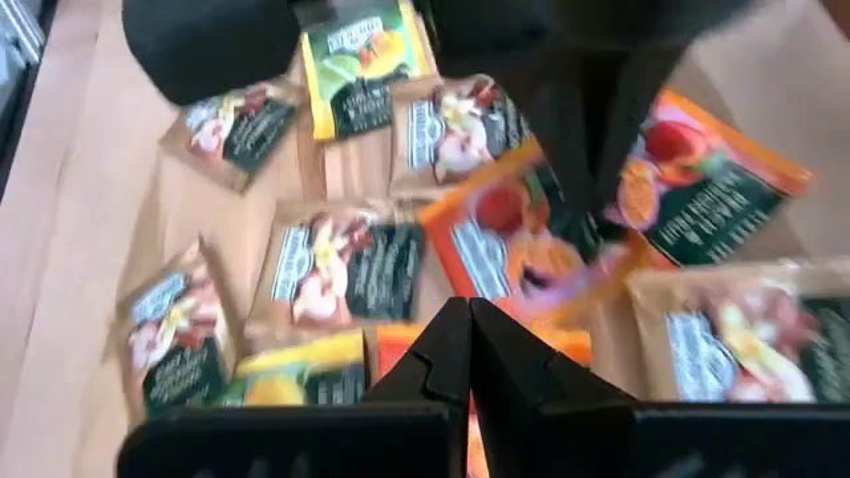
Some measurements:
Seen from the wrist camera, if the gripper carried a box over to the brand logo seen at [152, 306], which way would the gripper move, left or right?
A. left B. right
A

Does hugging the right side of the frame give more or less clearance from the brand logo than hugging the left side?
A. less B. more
B

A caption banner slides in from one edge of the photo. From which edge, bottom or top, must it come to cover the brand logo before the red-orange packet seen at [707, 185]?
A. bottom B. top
A

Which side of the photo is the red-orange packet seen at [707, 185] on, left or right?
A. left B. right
B

